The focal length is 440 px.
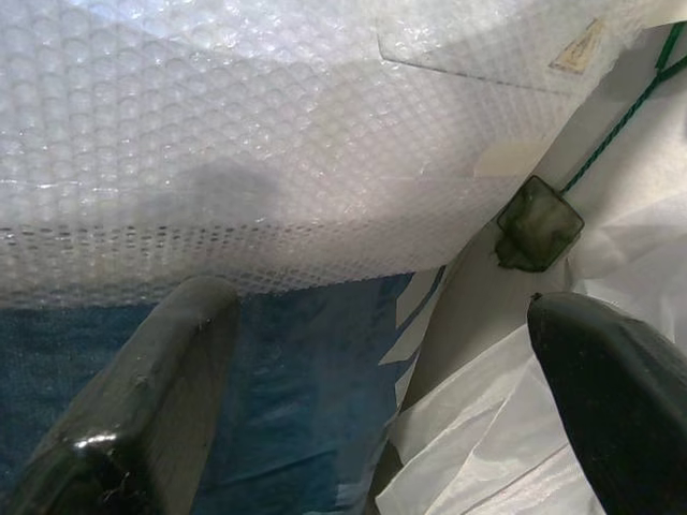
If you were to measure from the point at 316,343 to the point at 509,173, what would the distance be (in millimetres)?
212

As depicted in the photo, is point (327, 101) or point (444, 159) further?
point (444, 159)

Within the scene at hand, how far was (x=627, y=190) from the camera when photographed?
1.311ft

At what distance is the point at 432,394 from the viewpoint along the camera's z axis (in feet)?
1.853

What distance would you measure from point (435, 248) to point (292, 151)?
0.632 ft

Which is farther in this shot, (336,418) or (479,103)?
(336,418)

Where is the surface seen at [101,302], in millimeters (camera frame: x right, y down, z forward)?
(-144, 26, 253)

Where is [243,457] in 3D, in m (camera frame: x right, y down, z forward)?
(-0.095, 0.182, 0.394)

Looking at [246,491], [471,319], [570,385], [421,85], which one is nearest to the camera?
[570,385]

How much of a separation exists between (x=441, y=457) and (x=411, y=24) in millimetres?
509

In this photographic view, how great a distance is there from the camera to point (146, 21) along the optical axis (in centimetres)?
16.0

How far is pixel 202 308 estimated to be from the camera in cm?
7.8

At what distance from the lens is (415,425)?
58.1 cm

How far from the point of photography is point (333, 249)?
1.001ft

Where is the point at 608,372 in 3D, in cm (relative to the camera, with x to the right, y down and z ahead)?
(4.3, 1.9, 7.2)

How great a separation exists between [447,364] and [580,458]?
50.3cm

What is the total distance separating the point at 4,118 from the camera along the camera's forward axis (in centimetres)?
16.3

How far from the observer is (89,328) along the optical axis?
0.266 meters

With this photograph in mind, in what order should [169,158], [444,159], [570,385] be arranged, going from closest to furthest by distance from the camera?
[570,385] < [169,158] < [444,159]

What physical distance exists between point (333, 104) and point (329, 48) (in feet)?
0.089

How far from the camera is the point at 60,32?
0.152 m

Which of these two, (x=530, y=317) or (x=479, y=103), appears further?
(x=479, y=103)

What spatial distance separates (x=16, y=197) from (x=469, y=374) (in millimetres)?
481
